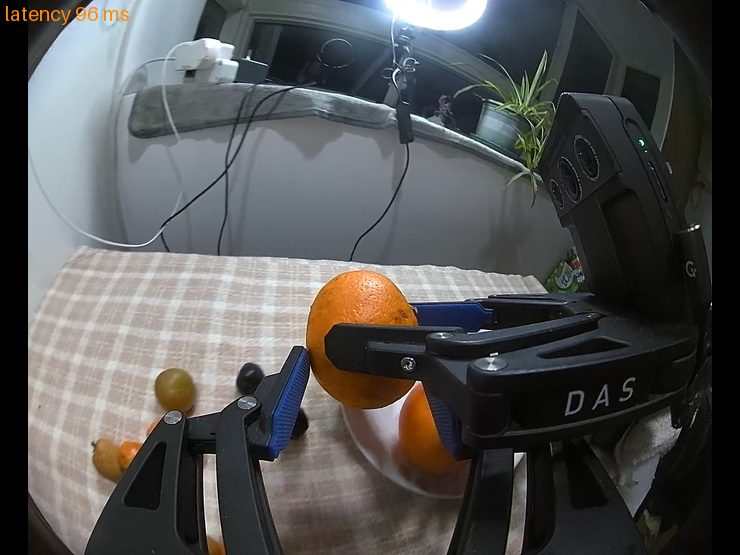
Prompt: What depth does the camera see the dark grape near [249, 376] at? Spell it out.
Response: one hundred sixty-five millimetres

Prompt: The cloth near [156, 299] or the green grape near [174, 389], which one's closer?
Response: the green grape

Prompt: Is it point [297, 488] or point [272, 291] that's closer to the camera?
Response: point [297, 488]

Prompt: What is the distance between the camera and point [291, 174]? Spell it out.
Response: three hundred eighty-six millimetres

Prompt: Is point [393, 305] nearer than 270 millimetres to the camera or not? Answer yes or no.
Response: yes

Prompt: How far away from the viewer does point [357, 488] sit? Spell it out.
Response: one hundred thirty-nine millimetres

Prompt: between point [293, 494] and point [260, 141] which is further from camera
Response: point [260, 141]

